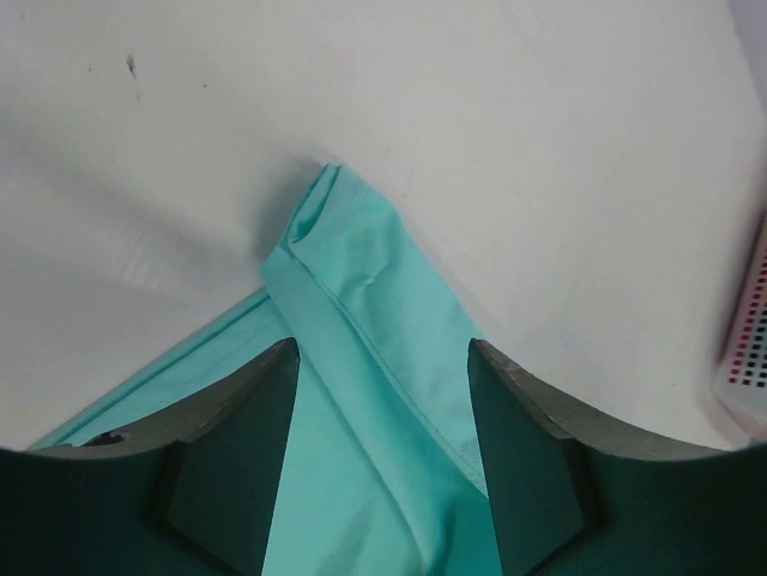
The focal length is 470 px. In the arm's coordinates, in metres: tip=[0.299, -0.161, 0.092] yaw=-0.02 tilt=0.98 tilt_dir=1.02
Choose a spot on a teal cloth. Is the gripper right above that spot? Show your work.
Teal cloth: pixel (381, 495)
Spot straight below the gripper: (285, 323)
Error right in the picture ≈ 0.057 m
Error up in the picture ≈ -0.100 m
Picture right, in the arm's axes = (cos(yaw), sin(yaw)) = (cos(-0.02), sin(-0.02)) = (1.000, -0.020)
Picture up, in the arm's axes = (-sin(yaw), cos(yaw)) = (0.020, 1.000)
Move = error right · picture right + error up · picture up = 0.057 · (1.000, -0.020) + (-0.100) · (0.020, 1.000) = (0.055, -0.101) m
Goal = tip + move = (0.299, -0.161) + (0.055, -0.101) = (0.354, -0.262) m
Distance to move = √(0.055² + (-0.101)²) = 0.115 m
Lined up (within 0.02 m)? 0.115 ≥ 0.02, so no
